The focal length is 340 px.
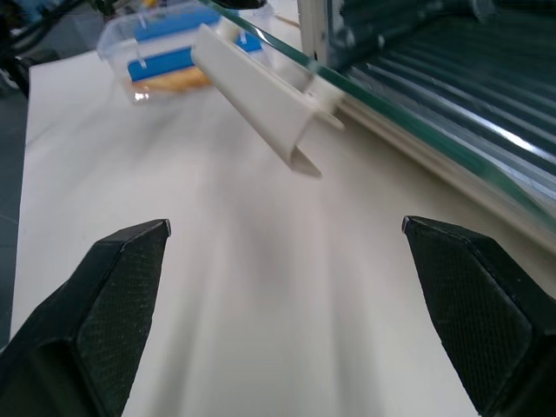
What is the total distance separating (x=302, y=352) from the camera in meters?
0.17

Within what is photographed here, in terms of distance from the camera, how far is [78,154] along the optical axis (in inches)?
13.96

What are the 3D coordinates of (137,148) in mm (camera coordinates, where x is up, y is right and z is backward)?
(58, -135, -343)

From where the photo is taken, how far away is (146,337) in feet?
0.27

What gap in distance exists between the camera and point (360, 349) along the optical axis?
16.7 centimetres

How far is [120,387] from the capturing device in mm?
68

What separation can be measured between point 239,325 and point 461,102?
213 mm

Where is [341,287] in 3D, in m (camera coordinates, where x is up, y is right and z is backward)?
(-0.046, 0.039, -0.193)

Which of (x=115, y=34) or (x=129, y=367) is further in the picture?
(x=115, y=34)

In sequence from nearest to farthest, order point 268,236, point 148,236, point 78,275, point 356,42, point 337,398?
1. point 78,275
2. point 148,236
3. point 337,398
4. point 268,236
5. point 356,42

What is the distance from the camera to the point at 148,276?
0.281ft

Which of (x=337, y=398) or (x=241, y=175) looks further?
(x=241, y=175)

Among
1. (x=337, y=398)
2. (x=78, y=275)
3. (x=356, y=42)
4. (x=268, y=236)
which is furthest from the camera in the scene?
(x=356, y=42)

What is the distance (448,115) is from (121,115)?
1.132 feet

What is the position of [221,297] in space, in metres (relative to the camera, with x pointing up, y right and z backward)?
(-0.053, -0.030, -0.202)

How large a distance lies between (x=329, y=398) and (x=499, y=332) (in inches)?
4.47

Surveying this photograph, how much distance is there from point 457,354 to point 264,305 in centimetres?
12.9

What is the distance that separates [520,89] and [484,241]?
0.22m

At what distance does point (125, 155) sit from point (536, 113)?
33.6 cm

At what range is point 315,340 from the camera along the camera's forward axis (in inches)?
6.89

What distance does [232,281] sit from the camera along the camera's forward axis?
0.21 meters

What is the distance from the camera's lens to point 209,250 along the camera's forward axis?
229 mm

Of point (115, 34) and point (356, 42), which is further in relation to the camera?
point (115, 34)
